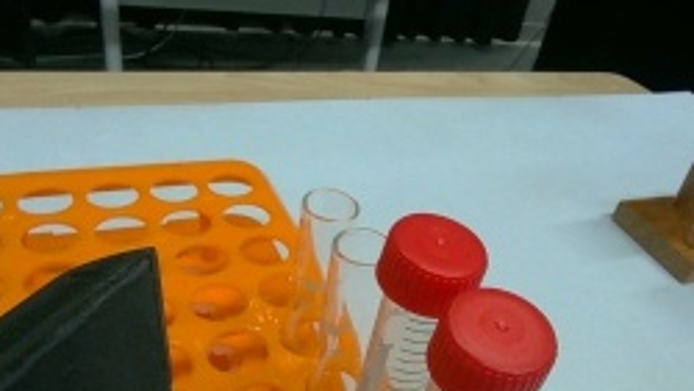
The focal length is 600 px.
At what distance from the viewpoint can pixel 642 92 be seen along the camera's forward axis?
2.198ft

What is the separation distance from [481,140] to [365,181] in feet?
0.404

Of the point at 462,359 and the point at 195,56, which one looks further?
the point at 195,56

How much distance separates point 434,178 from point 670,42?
42.83 inches

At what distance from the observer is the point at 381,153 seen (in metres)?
0.404

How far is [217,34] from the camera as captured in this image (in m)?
2.199

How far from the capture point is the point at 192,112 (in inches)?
15.97

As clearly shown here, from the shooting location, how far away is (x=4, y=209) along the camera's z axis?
0.732 feet

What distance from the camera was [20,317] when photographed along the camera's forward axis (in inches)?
2.70

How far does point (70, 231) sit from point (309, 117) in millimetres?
228

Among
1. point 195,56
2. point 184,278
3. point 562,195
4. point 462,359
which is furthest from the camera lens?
point 195,56

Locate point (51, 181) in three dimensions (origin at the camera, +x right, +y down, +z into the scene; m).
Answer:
(-0.111, -0.005, 0.240)

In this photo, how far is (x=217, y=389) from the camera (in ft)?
0.549

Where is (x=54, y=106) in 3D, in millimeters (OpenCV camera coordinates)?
(-189, -57, 416)

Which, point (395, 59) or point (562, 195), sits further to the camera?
point (395, 59)

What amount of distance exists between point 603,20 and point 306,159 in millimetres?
1267

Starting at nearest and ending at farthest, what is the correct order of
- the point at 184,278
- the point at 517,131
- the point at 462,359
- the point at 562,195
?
1. the point at 462,359
2. the point at 184,278
3. the point at 562,195
4. the point at 517,131

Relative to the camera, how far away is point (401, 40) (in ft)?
8.334

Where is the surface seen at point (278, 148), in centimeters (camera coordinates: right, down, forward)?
(-4.1, -2.9, 38.6)

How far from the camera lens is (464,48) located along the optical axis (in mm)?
2621

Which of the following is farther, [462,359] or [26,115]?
[26,115]

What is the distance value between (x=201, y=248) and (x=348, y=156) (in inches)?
7.29

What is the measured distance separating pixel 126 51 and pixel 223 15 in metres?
0.392
